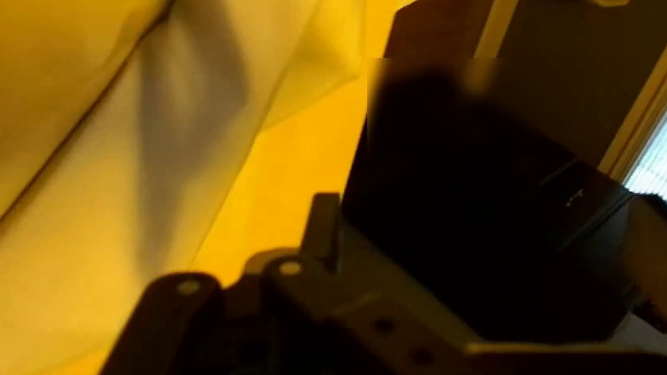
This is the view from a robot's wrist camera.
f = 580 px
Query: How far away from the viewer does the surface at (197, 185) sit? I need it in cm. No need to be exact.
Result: I'd say 23 centimetres.
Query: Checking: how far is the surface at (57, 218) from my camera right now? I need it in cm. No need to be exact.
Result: Roughly 21 centimetres.
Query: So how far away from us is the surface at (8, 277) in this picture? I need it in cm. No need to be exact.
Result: Close to 22 centimetres.
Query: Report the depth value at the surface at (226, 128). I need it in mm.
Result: Maybe 221 millimetres.
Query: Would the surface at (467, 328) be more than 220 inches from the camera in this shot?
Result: Nope.
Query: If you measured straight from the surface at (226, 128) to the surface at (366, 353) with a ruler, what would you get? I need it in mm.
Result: About 149 millimetres, straight-line.
